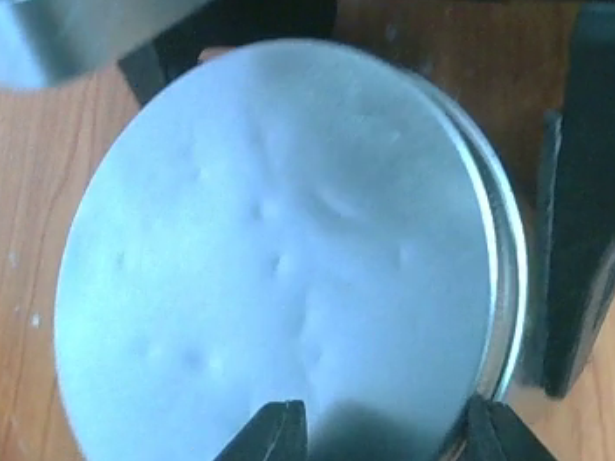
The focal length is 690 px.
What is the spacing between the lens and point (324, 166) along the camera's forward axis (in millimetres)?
107

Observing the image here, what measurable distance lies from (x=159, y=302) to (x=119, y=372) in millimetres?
13

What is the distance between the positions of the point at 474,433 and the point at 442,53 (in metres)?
0.113

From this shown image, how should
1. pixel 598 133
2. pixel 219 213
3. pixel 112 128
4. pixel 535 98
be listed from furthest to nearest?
pixel 112 128 > pixel 535 98 > pixel 219 213 > pixel 598 133

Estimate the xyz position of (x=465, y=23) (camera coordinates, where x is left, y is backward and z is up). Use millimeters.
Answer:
(-41, -172, 54)

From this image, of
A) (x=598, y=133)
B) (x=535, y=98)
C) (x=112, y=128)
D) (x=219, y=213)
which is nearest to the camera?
(x=598, y=133)

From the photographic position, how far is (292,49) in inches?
4.44

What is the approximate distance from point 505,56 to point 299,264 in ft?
0.299

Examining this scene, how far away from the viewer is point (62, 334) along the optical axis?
0.415 ft

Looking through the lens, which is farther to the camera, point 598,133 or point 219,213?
point 219,213

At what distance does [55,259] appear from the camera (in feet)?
0.745

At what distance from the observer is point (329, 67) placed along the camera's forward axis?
10.9 cm

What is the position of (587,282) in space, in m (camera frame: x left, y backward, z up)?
(-0.044, -0.103, -0.008)

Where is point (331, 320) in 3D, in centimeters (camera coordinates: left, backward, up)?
(-0.4, -10.2, -1.3)

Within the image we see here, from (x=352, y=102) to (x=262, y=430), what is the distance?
5.1 centimetres

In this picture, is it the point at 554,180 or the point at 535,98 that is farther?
the point at 535,98

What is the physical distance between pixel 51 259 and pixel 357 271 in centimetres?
15.4

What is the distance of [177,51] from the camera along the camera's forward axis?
0.132m

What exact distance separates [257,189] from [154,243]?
0.071 ft

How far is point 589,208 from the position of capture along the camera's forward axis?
0.317 feet

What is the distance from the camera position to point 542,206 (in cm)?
10.3

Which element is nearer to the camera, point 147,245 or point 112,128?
point 147,245

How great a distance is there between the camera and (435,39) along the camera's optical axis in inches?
6.89
